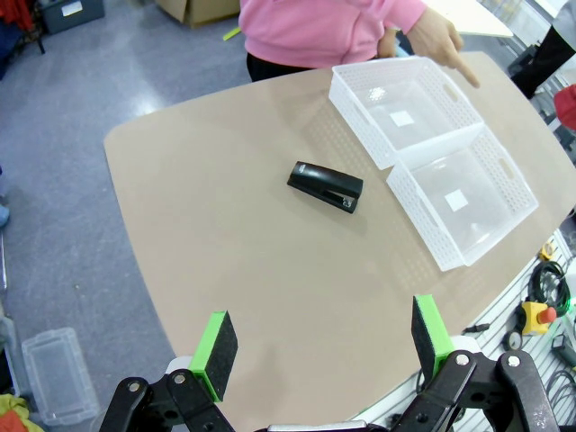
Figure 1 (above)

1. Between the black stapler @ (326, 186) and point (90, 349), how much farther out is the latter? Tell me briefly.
By about 63.0 cm.
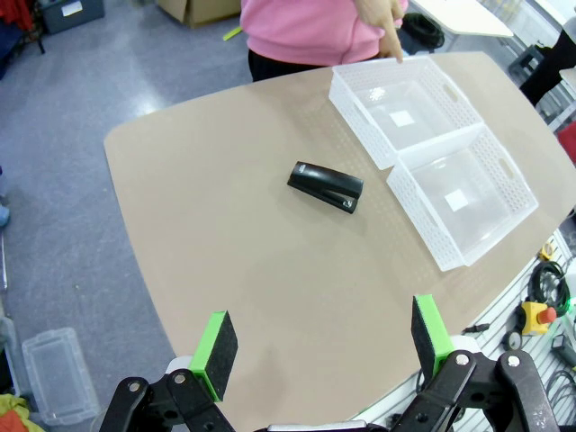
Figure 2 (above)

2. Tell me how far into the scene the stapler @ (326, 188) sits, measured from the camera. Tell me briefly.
The depth is 50.0 cm.
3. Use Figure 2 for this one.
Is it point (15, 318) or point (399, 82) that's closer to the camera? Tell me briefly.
Point (399, 82), by the look of it.
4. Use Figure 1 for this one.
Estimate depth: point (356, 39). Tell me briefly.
It's about 68.0 cm away.
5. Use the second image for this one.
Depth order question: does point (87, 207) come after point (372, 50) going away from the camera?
yes
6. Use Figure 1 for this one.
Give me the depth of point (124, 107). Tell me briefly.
Point (124, 107) sits about 164.9 cm away.
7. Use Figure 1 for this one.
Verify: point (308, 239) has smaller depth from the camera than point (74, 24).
yes
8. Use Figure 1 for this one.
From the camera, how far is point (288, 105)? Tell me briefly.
Somewhere near 60.8 cm.
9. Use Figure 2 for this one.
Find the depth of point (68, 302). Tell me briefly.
Roughly 119.1 cm from the viewpoint.
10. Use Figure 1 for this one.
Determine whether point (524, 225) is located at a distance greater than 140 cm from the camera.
no
